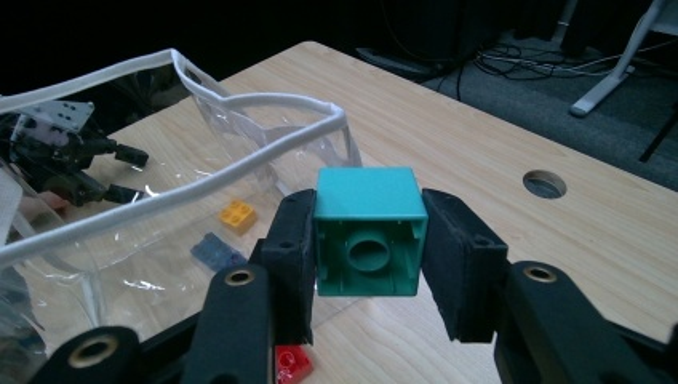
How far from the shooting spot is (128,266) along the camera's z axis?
389 mm

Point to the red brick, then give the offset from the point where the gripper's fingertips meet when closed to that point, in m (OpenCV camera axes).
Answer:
(291, 364), offset (-0.048, 0.137, 0.177)

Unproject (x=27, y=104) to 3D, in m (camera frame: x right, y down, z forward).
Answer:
(-0.275, -0.077, 0.305)

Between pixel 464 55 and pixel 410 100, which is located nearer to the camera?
pixel 410 100

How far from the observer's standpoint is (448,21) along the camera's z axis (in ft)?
5.113

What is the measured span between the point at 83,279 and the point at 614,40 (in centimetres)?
232.3

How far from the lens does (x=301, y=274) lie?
7.2 cm

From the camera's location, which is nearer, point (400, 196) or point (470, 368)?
point (400, 196)

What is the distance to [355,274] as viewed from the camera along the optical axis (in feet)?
0.346

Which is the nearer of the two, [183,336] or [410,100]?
[183,336]

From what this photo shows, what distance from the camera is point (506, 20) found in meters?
1.894

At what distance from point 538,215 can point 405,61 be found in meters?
1.615

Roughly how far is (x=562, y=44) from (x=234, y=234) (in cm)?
213.9

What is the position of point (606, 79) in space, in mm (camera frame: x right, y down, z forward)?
(1262, -531, 1621)

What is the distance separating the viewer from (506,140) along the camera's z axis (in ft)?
1.592

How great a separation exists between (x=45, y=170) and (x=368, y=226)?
442mm

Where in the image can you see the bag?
[144, 199]

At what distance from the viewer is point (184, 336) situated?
64mm

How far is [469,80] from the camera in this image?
175.6 cm
